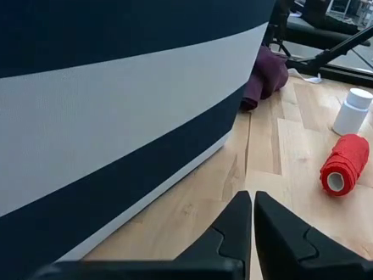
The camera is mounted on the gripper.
Q1. How far in the gripper's pointing direction does the red roll at pixel [344, 164] lie beyond the fingertips? Answer in a sentence.
A1. I'd say 18.7 centimeters.

Q2. How far in the gripper's pointing direction does the white bottle at pixel [353, 110] lie beyond the fingertips? Answer in a sentence.
A2. I'd say 33.6 centimeters.

Q3. Estimate how far the red roll at pixel [344, 164] sits to the left or right of the gripper tips. Answer in a sentence.
A3. My estimate is 11.9 centimeters to the right.

